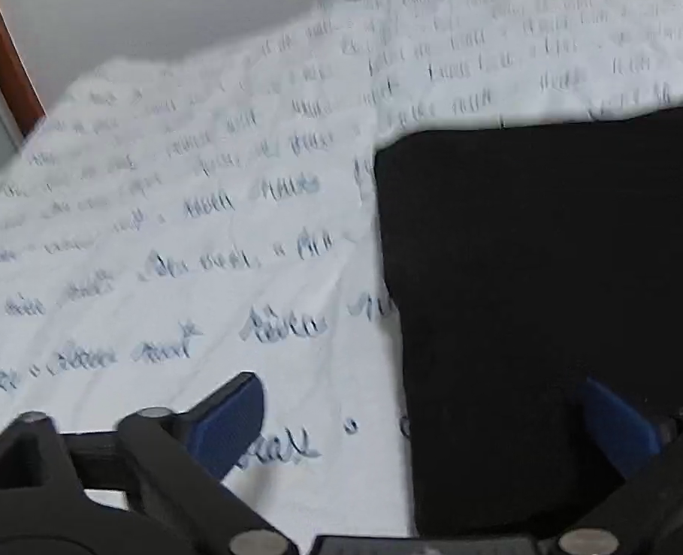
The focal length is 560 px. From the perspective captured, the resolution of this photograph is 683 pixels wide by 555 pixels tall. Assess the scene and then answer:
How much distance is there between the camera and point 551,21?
1.554 ft

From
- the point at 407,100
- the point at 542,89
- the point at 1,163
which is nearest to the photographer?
the point at 542,89

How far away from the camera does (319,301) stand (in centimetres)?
26.9

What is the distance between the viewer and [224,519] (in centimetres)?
7.0

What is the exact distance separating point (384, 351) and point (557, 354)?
0.255 feet

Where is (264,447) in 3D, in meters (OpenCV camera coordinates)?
(-0.031, 0.066, 0.212)

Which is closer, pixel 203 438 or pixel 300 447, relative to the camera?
pixel 203 438

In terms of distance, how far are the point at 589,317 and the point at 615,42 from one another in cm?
33.8

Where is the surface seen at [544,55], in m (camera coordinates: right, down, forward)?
(0.163, -0.183, 0.416)

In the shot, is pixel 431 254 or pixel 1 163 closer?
pixel 431 254

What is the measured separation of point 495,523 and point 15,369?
28.6cm

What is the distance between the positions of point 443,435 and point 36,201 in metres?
0.476

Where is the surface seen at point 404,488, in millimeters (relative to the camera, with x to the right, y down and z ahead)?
(19, 71, 179)

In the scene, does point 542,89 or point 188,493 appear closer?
point 188,493

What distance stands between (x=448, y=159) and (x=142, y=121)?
42.6 centimetres

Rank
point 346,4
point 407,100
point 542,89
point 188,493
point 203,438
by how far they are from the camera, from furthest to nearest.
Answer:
point 346,4 > point 407,100 > point 542,89 > point 203,438 > point 188,493

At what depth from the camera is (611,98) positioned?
33.2cm

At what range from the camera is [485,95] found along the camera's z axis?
1.279 ft

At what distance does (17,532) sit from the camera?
2.39 inches

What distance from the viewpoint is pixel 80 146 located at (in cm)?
58.1

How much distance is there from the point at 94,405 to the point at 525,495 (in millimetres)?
206

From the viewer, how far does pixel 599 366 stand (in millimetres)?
165

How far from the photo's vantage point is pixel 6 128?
1073mm
